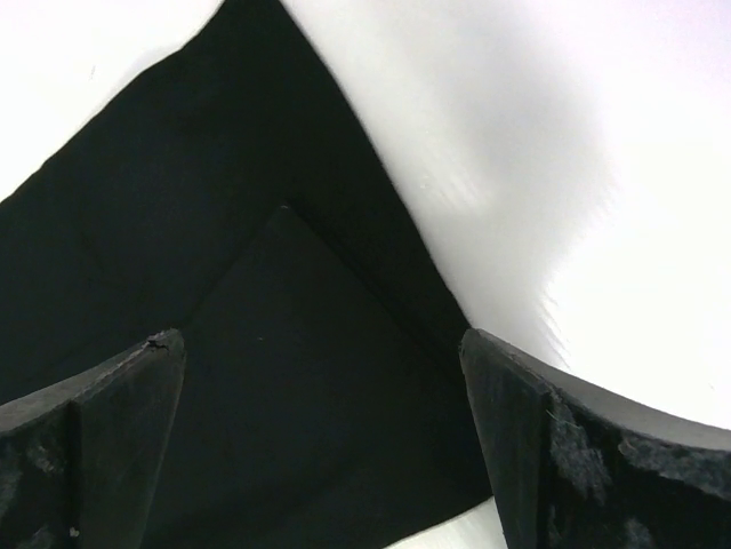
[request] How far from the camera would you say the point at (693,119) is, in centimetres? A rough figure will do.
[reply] 22 centimetres.
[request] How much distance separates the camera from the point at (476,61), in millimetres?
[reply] 230 millimetres.
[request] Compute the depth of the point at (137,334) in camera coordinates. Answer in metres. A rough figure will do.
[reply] 0.30 metres.
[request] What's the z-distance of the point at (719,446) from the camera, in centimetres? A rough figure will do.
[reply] 6 centimetres.
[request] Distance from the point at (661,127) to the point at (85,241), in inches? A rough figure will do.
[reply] 12 inches.
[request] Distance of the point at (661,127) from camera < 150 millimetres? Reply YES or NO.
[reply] NO.
